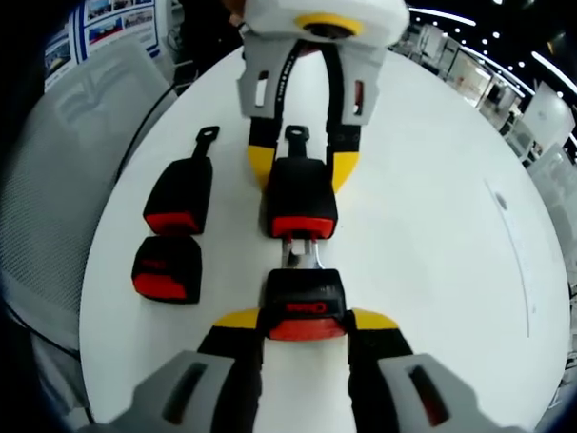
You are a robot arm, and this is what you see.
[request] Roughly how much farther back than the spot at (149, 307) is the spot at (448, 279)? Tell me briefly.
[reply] The extra depth of the spot at (448, 279) over the spot at (149, 307) is 0.022 m.
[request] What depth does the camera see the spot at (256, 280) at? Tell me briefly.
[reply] The range from the camera to the spot at (256, 280) is 0.139 m.
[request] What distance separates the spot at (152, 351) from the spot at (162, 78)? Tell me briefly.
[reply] As the crow flies, the spot at (152, 351) to the spot at (162, 78) is 0.429 m.
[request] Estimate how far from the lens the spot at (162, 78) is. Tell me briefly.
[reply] The estimated depth of the spot at (162, 78) from the camera is 0.264 m.
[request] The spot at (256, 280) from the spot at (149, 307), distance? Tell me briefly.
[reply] A string stretched from the spot at (256, 280) to the spot at (149, 307) would measure 0.093 m.
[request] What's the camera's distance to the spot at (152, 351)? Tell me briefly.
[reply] The estimated depth of the spot at (152, 351) from the camera is 0.101 m.
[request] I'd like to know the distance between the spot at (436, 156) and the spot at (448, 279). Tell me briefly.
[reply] Between the spot at (436, 156) and the spot at (448, 279), the distance is 0.201 m.
